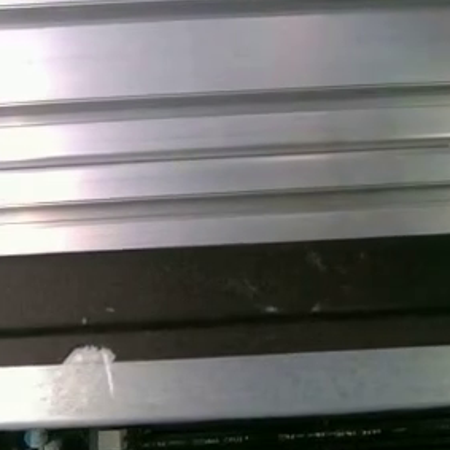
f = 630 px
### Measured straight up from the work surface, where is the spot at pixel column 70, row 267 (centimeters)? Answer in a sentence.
Measured up from the work surface, the spot at pixel column 70, row 267 is at 18.3 centimeters.

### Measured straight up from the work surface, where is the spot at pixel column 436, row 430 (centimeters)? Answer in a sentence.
Relative to the work surface, the height of the spot at pixel column 436, row 430 is 4.0 centimeters.

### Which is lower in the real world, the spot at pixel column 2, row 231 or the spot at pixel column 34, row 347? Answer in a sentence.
Of the spot at pixel column 2, row 231 and the spot at pixel column 34, row 347, the spot at pixel column 2, row 231 is lower.

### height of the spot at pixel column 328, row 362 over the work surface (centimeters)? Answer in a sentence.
Measured up from the work surface, the spot at pixel column 328, row 362 is at 18.3 centimeters.

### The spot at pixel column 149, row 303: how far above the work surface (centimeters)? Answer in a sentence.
Relative to the work surface, the height of the spot at pixel column 149, row 303 is 18.4 centimeters.

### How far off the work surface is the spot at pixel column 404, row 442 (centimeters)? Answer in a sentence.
Measured up from the work surface, the spot at pixel column 404, row 442 is at 4.0 centimeters.

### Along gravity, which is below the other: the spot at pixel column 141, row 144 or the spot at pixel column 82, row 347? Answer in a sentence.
Of the spot at pixel column 141, row 144 and the spot at pixel column 82, row 347, the spot at pixel column 141, row 144 is lower.

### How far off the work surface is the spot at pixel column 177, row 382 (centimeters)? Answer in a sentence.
Measured up from the work surface, the spot at pixel column 177, row 382 is at 18.3 centimeters.

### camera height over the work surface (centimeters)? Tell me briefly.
The camera is 25.0 centimeters above the work surface.

